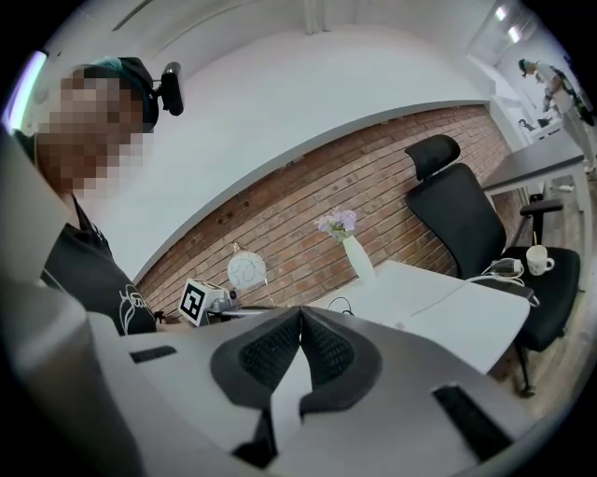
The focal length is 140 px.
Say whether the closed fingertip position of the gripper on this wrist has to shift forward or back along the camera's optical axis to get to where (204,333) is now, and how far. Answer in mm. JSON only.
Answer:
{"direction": "back", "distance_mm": 52}

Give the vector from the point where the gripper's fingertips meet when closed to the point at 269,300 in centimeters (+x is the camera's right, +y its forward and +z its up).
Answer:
(-16.4, 61.5, -28.9)

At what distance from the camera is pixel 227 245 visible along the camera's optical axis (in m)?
0.757

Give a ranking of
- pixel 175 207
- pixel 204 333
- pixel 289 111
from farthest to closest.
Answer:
pixel 175 207
pixel 289 111
pixel 204 333

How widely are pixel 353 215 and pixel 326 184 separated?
266 mm

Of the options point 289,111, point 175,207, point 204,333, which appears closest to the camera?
point 204,333

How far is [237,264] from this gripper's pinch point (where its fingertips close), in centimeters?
37.5

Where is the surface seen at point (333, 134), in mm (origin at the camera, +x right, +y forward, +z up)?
(165, 607, 519)

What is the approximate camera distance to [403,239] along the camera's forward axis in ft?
2.118

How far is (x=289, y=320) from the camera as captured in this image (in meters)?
0.096

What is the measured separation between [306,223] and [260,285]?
0.415 meters

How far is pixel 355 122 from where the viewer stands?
56.8 cm

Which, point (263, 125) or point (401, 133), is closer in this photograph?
point (263, 125)

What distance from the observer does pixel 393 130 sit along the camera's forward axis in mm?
656

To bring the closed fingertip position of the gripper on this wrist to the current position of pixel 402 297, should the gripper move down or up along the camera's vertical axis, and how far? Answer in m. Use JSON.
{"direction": "down", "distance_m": 0.120}

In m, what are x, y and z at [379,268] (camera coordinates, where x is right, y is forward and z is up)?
(0.378, 0.620, -0.149)

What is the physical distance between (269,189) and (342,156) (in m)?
0.441

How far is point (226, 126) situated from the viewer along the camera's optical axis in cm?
61.2

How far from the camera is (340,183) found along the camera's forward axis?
691 mm

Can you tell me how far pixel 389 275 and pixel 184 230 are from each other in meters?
1.090

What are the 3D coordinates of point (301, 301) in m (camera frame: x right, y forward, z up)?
(0.007, 0.702, -0.333)

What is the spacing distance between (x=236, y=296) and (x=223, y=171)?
615mm

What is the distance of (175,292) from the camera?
2.655 ft

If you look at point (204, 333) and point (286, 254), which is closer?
point (204, 333)

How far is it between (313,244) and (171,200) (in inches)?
34.18

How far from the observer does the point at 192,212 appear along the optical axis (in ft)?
2.066
